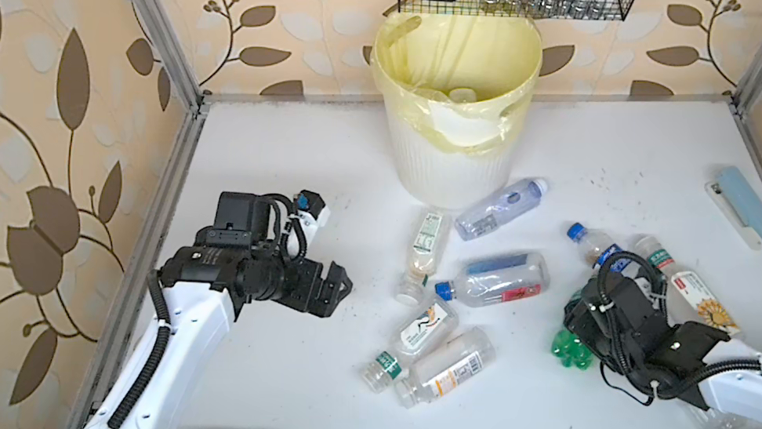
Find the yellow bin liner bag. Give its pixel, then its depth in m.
(465, 82), 1.083 m
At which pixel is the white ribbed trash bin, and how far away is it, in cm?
(448, 152), 88.0 cm
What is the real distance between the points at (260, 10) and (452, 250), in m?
0.58
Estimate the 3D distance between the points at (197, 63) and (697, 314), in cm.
104.0
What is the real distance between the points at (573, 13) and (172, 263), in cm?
66.6
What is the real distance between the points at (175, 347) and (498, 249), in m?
0.61
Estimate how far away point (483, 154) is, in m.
0.89
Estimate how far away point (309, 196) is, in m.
0.75
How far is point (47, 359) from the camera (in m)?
0.83
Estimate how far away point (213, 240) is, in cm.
63.9
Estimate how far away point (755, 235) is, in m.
0.97
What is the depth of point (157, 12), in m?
1.08
